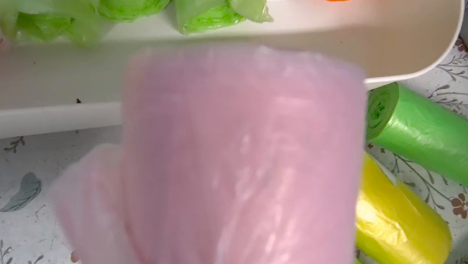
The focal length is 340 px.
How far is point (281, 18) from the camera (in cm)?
24.4
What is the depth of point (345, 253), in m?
0.071
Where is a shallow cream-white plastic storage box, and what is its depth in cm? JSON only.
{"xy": [407, 34], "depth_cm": 21.5}
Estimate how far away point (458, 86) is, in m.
0.275
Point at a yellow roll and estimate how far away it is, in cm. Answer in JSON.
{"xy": [404, 236], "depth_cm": 20.0}
